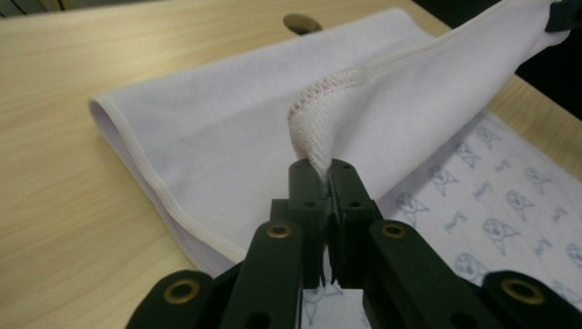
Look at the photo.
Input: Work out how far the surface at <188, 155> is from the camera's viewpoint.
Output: approximately 8 inches
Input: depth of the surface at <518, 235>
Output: approximately 10 inches
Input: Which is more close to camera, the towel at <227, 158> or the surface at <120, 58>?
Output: the towel at <227, 158>
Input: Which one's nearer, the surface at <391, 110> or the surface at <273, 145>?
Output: the surface at <391, 110>
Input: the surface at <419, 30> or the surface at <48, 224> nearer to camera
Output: the surface at <48, 224>
